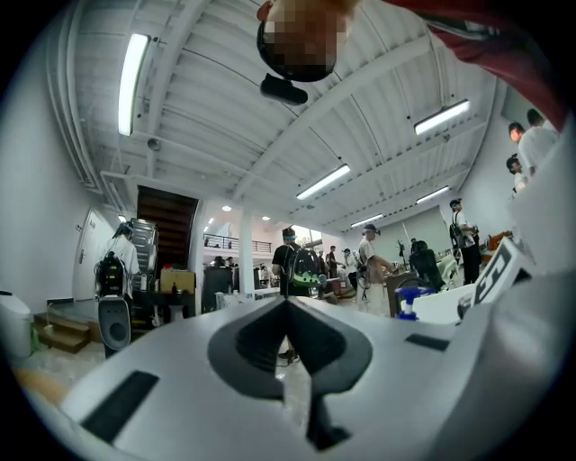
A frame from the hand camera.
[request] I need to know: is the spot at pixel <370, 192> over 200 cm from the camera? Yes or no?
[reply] Yes
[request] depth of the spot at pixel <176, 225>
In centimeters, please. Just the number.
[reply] 268.5
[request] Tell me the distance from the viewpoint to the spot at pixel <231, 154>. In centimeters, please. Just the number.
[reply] 192.8
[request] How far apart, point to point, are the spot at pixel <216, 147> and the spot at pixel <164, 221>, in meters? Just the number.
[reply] 2.179
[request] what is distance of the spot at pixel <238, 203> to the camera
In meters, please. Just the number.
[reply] 2.896
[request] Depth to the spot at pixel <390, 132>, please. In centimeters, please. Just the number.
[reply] 167.9
